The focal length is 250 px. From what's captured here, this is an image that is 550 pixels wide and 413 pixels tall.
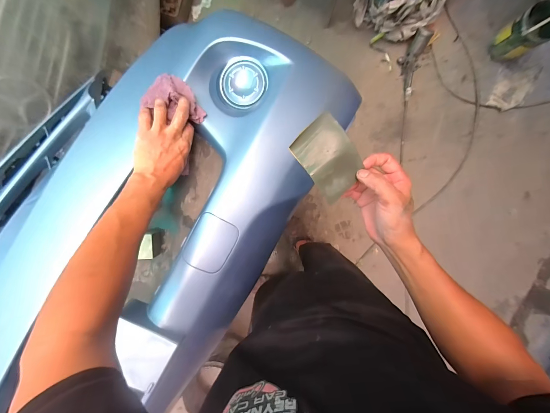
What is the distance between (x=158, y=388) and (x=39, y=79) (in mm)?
969

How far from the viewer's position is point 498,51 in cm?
109.2

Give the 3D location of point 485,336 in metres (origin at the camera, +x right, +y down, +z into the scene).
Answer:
(0.271, 0.167, 0.316)

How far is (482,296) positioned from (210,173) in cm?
164.6

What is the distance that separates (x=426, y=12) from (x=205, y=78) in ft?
3.673

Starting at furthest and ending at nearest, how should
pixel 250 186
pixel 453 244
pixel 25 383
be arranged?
1. pixel 453 244
2. pixel 250 186
3. pixel 25 383

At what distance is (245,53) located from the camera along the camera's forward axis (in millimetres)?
495

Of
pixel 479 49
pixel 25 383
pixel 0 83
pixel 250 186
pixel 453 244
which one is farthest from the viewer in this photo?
pixel 453 244

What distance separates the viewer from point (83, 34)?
826mm

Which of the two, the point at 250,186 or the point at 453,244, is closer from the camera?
the point at 250,186

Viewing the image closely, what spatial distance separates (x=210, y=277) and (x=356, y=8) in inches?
51.92

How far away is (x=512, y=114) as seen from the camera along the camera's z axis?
1175 mm

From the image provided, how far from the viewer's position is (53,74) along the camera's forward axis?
2.636ft

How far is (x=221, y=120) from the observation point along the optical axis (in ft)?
1.508

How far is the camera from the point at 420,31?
1.083m

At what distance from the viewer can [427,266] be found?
1.119 ft

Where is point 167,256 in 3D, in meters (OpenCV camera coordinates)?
(-0.221, 0.102, 0.506)

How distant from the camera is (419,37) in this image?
1.092m

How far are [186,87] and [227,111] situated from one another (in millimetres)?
88

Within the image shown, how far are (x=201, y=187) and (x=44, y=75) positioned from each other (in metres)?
0.754

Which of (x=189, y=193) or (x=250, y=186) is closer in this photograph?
(x=250, y=186)

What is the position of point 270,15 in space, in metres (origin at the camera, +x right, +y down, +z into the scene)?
(-0.020, -0.941, 1.213)
